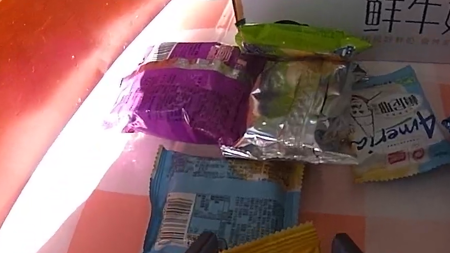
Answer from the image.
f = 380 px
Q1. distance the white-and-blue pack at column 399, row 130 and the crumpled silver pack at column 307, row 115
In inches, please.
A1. 2.4 in

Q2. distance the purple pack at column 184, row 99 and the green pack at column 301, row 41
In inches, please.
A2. 3.0 in

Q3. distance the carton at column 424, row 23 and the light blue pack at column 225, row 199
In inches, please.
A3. 7.0 in

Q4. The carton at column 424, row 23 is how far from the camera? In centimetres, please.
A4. 23.8 cm

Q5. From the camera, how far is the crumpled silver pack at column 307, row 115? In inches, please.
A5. 7.8 in

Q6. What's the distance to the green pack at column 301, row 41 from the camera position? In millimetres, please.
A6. 205 mm

